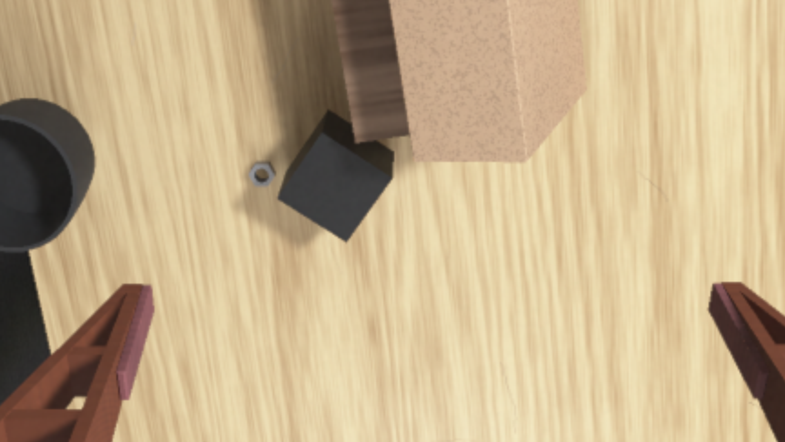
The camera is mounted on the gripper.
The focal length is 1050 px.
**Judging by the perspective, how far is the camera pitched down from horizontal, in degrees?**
68

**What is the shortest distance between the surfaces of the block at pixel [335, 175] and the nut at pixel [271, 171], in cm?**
0.4

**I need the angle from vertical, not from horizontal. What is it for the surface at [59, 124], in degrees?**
4

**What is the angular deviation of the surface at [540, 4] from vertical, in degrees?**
23

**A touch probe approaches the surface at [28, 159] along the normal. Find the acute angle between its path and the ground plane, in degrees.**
90

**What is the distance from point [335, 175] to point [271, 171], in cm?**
4.1

